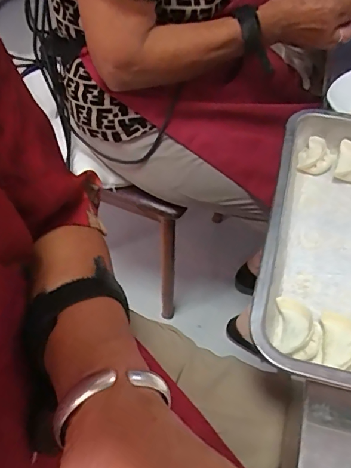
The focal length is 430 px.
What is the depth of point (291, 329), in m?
0.36
